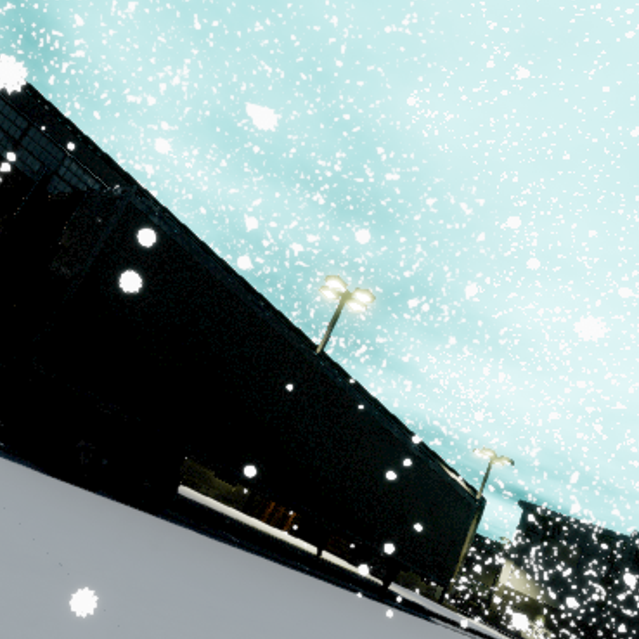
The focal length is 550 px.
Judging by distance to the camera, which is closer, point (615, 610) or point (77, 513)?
point (77, 513)

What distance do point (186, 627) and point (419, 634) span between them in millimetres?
9349

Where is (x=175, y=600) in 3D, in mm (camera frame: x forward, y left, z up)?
(3923, 1090, -2099)

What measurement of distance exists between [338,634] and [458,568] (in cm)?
3702

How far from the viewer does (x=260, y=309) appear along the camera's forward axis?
9.45m

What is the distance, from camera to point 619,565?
68069 millimetres

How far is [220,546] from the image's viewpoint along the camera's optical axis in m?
8.75

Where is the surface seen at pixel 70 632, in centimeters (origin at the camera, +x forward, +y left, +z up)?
(239, 118, -148)

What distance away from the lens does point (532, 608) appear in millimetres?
69543

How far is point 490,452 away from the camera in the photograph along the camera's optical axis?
36379 mm

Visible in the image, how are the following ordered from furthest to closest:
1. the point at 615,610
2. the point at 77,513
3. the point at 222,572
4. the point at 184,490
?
the point at 615,610
the point at 184,490
the point at 222,572
the point at 77,513

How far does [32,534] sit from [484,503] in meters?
41.5

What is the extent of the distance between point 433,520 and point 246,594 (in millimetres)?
11264

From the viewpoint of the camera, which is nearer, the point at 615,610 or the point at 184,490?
the point at 184,490

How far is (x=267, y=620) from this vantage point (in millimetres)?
4948

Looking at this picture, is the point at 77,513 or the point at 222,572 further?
the point at 222,572

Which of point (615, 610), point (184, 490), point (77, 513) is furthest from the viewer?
point (615, 610)

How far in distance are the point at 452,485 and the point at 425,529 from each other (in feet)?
5.37

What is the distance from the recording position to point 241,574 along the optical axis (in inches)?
273

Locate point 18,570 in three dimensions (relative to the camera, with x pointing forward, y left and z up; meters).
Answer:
(2.81, 1.69, -1.40)

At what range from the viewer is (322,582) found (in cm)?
1159

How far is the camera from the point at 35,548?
3.35m

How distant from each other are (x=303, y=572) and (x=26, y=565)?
976 cm
